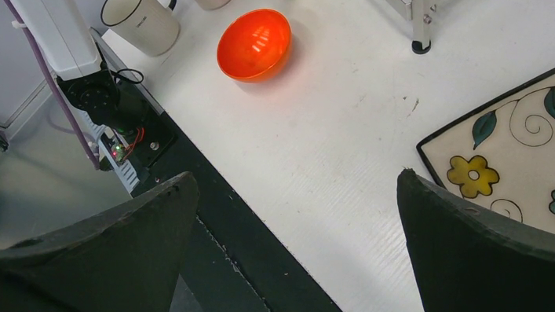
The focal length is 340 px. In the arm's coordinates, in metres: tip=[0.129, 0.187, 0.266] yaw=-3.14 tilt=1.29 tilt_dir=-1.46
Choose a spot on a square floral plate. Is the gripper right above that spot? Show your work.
Square floral plate: at (547, 159)
Spot straight below the gripper: (380, 235)
Gap right in the picture ~ 0.168 m
Gap up in the picture ~ 0.064 m
Picture right, in the arm's axes = (cos(yaw), sin(yaw)) = (cos(-3.14), sin(-3.14)) = (-1.000, -0.002)
Picture up, in the arm's axes = (-sin(yaw), cos(yaw)) = (0.002, -1.000)
Move = gap right * picture right + gap up * picture up = 0.168 * (-1.000, -0.002) + 0.064 * (0.002, -1.000) = (-0.168, -0.064) m
New position = tip + move = (0.129, 0.187) + (-0.168, -0.064) = (-0.039, 0.123) m
Distance to move = sqrt((-0.168)**2 + (-0.064)**2) = 0.180 m
Lined up (within 0.02 m)? 0.180 >= 0.02, so no
